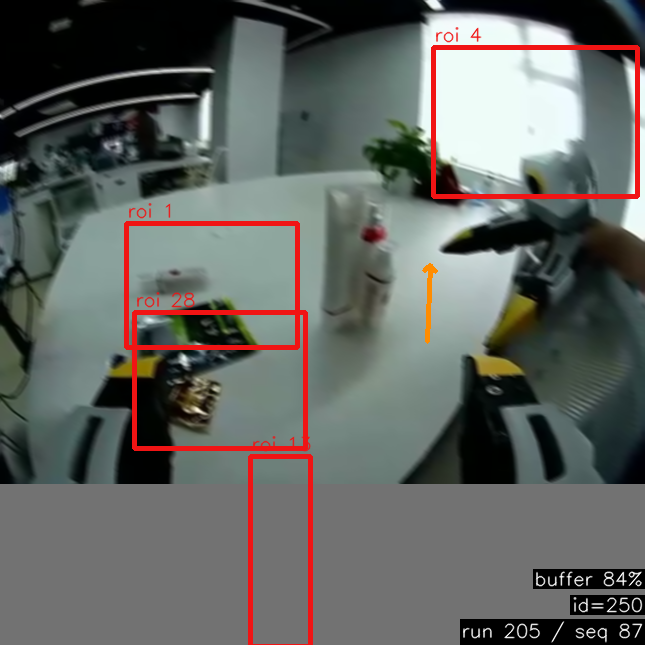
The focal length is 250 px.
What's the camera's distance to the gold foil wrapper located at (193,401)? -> 187 millimetres
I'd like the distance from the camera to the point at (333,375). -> 246 millimetres
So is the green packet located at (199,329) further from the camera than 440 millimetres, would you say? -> No
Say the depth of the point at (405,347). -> 288 millimetres
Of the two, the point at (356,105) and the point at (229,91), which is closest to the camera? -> The point at (229,91)
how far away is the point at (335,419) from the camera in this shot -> 195 millimetres
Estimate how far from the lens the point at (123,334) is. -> 242 millimetres
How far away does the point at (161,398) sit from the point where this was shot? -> 69 millimetres
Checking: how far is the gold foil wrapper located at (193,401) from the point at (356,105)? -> 3120 millimetres
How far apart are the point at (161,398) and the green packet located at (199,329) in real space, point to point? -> 239 millimetres
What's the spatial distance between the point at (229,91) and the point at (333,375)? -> 2940 millimetres
